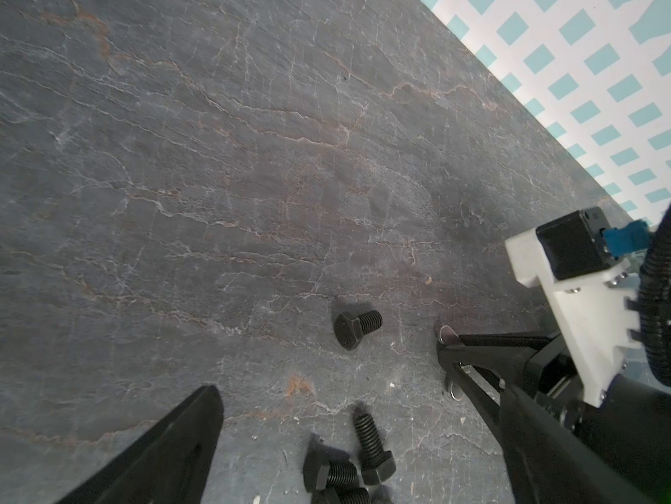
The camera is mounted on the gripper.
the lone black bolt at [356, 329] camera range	19.1 centimetres
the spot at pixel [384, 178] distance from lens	26.0 centimetres
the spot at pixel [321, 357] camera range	19.9 centimetres
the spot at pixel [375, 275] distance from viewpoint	23.2 centimetres
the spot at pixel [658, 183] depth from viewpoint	46.3 centimetres
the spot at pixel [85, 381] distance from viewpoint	15.1 centimetres
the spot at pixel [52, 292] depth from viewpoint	15.4 centimetres
